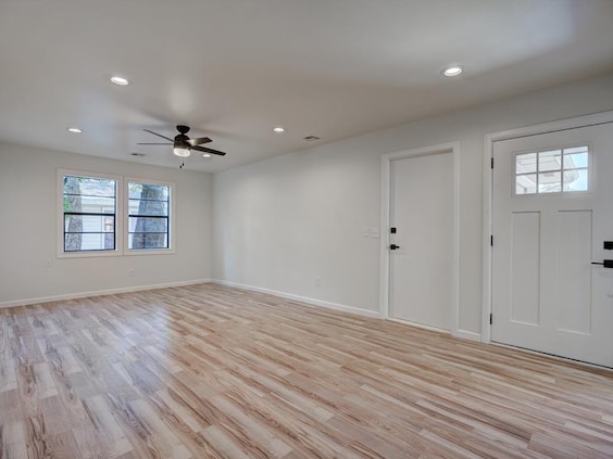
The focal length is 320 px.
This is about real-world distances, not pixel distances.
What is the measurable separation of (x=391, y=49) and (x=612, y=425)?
301 centimetres

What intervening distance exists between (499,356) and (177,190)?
676 centimetres

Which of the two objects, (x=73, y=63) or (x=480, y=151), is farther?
(x=480, y=151)

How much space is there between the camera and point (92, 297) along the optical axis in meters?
5.98

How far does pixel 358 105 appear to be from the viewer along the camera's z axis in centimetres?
368

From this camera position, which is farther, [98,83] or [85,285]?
[85,285]

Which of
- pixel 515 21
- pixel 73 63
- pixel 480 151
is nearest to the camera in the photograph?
pixel 515 21

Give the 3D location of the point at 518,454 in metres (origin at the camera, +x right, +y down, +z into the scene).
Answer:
(1.19, 1.26, 1.78)

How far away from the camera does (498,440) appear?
1.91 meters

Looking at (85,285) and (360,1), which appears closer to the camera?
(360,1)

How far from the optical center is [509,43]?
7.99 feet

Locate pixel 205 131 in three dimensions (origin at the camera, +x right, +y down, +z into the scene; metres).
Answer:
(-1.46, -1.42, 4.70)

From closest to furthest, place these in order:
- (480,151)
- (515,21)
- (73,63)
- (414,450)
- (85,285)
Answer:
(414,450) < (515,21) < (73,63) < (480,151) < (85,285)

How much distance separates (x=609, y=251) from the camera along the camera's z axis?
2853 millimetres

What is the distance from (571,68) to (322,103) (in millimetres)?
2293

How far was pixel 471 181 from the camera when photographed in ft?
12.1

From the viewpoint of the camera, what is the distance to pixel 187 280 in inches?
296

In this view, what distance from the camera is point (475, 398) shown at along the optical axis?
2.37 m

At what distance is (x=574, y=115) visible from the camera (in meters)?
3.04

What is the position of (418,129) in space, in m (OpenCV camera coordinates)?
(1.46, -1.30, 4.16)

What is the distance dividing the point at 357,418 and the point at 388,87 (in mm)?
2911

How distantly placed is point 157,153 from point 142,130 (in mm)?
1361

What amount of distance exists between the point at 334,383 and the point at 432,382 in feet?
2.64
